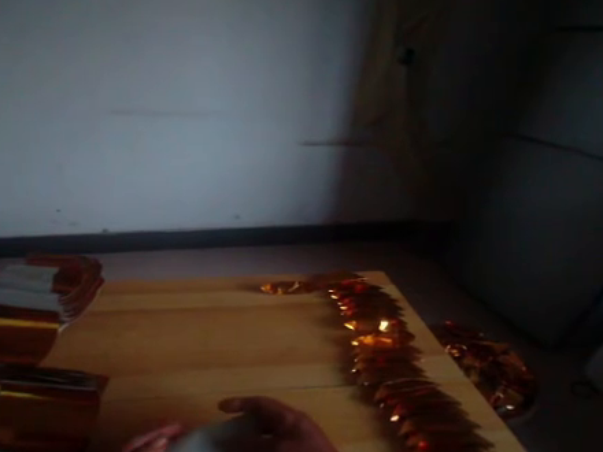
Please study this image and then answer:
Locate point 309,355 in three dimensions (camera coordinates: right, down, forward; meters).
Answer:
(0.009, 0.224, 0.552)

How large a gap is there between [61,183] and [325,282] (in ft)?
4.315

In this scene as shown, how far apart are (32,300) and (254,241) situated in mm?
1446

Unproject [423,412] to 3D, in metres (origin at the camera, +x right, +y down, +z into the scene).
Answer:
(0.135, 0.278, 0.479)

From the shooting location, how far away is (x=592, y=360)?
118.2 centimetres

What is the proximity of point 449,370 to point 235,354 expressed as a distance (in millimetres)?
275

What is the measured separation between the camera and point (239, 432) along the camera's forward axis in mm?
381

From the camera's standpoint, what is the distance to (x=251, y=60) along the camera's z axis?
58.27 inches

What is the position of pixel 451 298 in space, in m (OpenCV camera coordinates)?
(0.491, 0.326, 1.465)

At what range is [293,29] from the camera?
1.440 m

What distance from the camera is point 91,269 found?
646 millimetres

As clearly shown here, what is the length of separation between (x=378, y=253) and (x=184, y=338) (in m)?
1.242

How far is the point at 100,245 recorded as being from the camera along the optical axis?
1.782 metres

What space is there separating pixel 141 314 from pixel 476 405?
1.535 ft

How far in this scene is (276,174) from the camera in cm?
170.6

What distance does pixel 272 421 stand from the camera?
0.382 m

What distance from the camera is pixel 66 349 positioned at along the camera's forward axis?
53.4 cm

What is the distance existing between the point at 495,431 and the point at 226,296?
0.424 metres
